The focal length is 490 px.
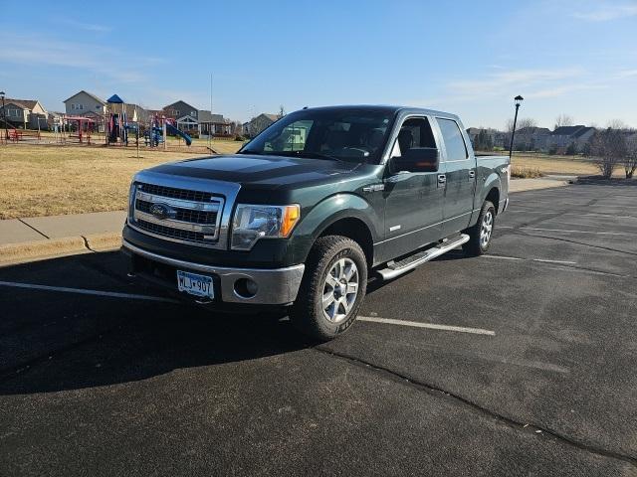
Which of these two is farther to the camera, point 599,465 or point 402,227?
point 402,227

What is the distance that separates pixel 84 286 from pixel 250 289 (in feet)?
8.83

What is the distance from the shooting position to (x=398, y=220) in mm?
4805

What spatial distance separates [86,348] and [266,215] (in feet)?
5.94

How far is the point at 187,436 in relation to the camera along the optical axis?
9.08 ft

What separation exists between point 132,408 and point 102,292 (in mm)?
2447

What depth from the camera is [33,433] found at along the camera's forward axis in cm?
276

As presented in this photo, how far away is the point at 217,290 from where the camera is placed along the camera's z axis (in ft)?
11.6

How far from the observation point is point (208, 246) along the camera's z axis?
3629mm

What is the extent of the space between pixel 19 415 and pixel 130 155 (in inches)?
1007

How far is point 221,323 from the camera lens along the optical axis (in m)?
4.47

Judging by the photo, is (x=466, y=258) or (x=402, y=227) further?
(x=466, y=258)

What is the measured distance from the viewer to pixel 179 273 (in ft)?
12.1

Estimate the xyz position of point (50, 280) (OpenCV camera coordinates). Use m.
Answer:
(-3.00, 0.47, 5.46)

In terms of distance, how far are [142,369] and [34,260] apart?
363 cm

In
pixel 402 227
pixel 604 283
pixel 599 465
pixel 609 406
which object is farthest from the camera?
pixel 604 283

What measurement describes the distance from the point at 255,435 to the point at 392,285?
333 centimetres

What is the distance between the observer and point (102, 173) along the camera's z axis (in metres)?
15.6

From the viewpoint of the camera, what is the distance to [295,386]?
3.38 m

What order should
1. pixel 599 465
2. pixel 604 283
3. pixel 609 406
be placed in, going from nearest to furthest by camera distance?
pixel 599 465 → pixel 609 406 → pixel 604 283

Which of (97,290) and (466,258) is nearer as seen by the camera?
(97,290)

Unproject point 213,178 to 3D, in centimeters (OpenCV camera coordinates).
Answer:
(-80, -46, 373)

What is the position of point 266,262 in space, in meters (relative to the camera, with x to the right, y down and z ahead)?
(-0.38, 0.18, 3.53)
